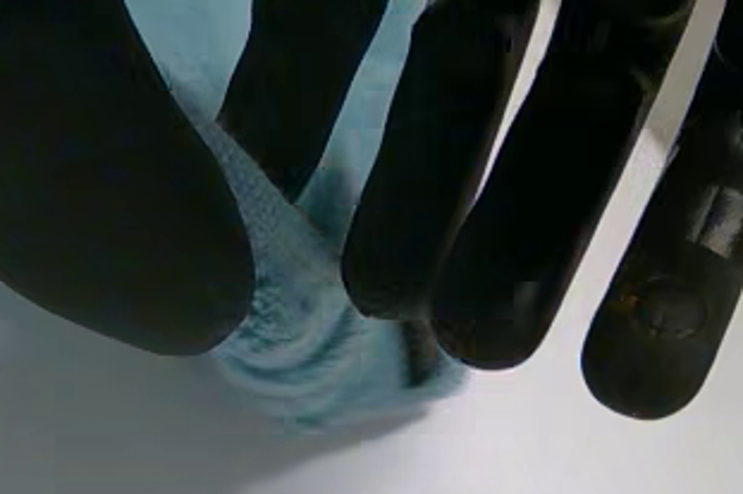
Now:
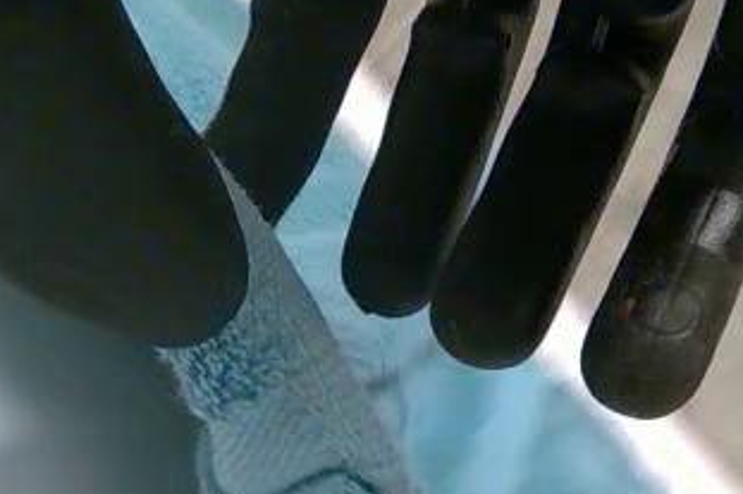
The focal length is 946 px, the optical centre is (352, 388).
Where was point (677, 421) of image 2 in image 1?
hidden
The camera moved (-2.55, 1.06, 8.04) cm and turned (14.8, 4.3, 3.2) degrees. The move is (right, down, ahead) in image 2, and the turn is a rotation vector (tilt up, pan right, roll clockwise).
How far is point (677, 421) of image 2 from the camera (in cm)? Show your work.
Same point in image 1: hidden, so can't triangulate
Depth by eye ≈ 62.8 cm
